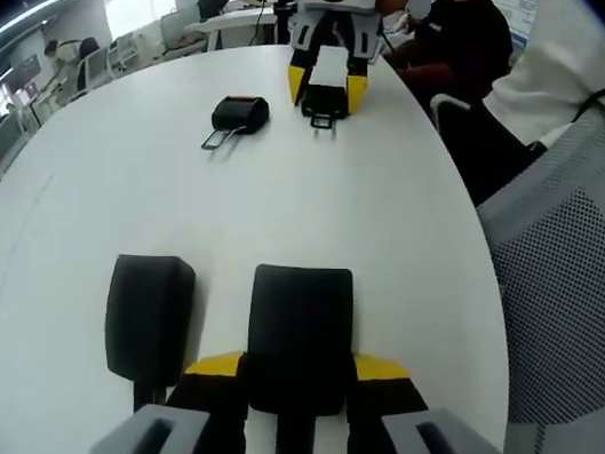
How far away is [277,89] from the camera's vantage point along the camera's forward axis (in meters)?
0.291

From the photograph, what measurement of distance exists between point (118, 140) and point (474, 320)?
1.355 ft

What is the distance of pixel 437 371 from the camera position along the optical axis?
0.365ft

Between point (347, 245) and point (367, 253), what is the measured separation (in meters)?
0.015

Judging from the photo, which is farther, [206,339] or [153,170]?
[153,170]

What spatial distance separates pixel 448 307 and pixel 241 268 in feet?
0.455

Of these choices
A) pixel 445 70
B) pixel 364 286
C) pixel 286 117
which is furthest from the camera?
pixel 445 70

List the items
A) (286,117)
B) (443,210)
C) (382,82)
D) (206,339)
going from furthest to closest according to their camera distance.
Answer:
(382,82)
(286,117)
(443,210)
(206,339)

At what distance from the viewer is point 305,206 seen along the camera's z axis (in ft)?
0.576

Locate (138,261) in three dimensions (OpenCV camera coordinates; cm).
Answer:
(-9.3, 1.8, 11.5)

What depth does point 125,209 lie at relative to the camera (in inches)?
6.68

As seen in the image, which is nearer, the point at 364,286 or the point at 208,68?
the point at 364,286

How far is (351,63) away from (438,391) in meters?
0.303

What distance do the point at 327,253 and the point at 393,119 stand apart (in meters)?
0.204

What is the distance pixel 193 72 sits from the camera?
362 millimetres

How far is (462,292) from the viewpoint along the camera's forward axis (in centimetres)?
14.0

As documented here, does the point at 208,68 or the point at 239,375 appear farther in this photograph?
the point at 208,68

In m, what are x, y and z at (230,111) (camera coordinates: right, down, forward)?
(-0.071, -0.117, 0.217)

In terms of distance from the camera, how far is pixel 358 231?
0.165 meters

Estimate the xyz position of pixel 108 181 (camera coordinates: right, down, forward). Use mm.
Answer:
(-201, -52, 191)

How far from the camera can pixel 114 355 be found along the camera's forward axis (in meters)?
0.089

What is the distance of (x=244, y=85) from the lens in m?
0.303

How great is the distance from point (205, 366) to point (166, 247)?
9.8cm
